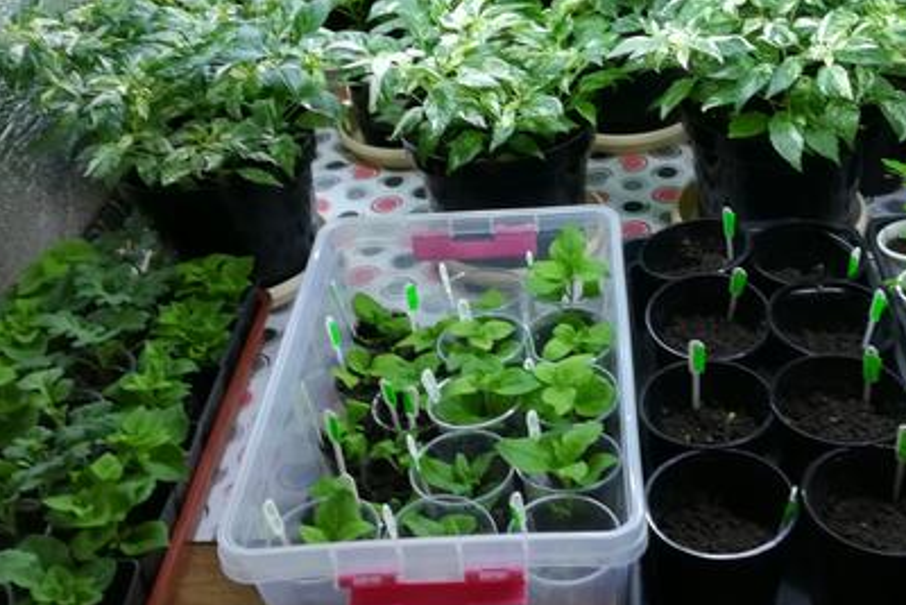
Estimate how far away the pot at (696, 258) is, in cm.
95.8
